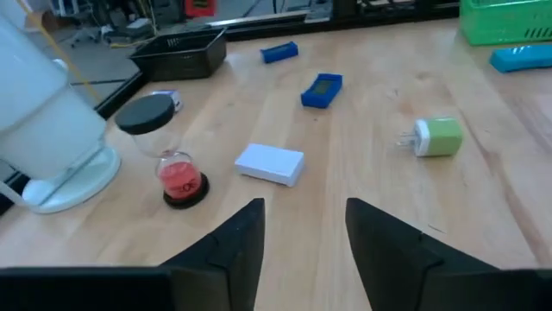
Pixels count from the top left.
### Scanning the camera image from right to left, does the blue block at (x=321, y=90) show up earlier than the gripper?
Yes.

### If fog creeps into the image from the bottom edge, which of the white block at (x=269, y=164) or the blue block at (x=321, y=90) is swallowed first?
The white block.

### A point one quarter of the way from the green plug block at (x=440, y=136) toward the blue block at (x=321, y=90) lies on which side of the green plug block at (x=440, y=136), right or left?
Left.

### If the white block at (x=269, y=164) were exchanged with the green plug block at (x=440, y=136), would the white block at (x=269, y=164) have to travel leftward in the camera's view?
No.

